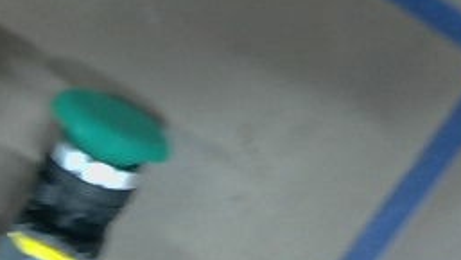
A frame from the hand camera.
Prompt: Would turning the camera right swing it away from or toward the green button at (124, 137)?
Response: Away from

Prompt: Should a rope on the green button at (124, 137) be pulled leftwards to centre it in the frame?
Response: No

